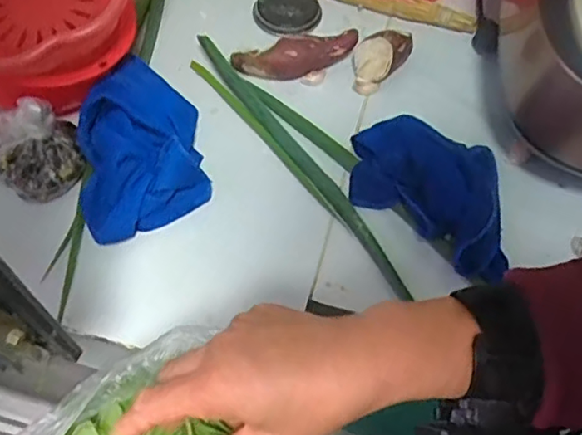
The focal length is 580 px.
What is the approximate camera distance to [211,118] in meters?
0.646

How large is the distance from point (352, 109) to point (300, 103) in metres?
0.059

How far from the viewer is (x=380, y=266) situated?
1.805ft

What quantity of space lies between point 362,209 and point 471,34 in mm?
298

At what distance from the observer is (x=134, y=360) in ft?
1.226

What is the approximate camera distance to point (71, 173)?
56.4cm

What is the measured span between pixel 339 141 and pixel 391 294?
0.590 ft

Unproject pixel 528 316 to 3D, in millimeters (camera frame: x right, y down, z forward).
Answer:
(117, 49, 286)

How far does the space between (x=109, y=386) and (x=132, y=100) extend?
0.296m

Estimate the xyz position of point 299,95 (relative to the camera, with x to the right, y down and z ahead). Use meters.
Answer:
(0.010, -0.139, 0.656)

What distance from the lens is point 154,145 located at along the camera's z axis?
562mm

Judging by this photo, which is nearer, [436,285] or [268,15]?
[436,285]

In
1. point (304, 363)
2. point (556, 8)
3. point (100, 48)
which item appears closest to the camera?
point (304, 363)

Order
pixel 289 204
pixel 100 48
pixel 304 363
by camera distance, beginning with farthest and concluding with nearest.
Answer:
pixel 289 204, pixel 100 48, pixel 304 363

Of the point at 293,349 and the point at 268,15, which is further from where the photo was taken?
the point at 268,15

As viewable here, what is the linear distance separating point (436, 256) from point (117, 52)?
36.9 cm

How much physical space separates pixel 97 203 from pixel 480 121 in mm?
421

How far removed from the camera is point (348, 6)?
0.735 meters

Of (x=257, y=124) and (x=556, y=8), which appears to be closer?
(x=556, y=8)

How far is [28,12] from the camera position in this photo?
0.622 m

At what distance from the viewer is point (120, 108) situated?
556 mm

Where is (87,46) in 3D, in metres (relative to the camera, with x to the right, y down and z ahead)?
(-0.187, -0.158, 0.534)

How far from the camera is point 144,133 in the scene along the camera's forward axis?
1.838 feet
